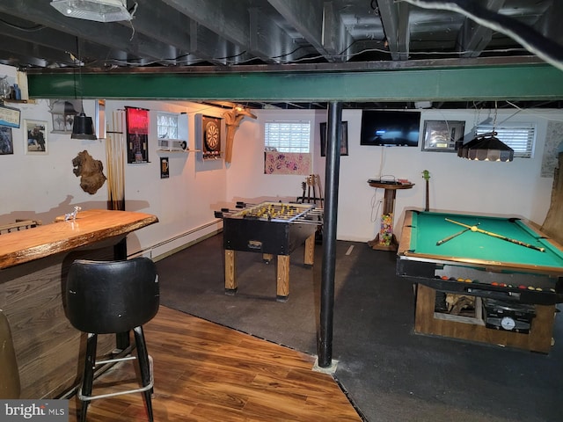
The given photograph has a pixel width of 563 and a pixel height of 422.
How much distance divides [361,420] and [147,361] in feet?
4.45

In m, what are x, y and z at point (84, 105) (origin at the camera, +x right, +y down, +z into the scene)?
(-2.07, -1.12, 4.18)

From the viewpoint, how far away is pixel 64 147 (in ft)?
13.0

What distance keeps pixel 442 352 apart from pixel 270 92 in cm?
252

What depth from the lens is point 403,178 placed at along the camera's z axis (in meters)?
6.62

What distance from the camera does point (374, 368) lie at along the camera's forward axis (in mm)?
3043

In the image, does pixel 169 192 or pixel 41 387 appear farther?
pixel 169 192

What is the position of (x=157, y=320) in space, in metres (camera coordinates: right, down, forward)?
(-1.17, 1.03, 3.74)

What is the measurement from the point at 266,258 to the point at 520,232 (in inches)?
124

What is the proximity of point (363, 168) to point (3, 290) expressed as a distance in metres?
5.67

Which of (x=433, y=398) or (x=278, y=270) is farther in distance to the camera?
(x=278, y=270)

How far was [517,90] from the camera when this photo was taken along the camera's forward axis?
2258mm

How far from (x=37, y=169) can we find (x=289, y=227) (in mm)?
2458

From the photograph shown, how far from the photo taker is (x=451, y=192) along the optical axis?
6.44 meters

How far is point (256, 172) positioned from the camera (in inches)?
295

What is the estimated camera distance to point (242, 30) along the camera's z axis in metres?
2.18

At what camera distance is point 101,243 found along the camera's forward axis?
270 cm

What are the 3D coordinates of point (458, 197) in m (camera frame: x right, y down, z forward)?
(2.86, -0.22, 6.41)

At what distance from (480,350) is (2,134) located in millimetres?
4384

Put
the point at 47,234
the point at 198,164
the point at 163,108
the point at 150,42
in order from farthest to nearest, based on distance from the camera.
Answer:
1. the point at 198,164
2. the point at 163,108
3. the point at 150,42
4. the point at 47,234

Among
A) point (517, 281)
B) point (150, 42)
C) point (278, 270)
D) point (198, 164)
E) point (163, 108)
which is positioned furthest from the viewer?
point (198, 164)

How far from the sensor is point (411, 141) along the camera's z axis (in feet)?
21.0

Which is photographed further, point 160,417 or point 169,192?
point 169,192
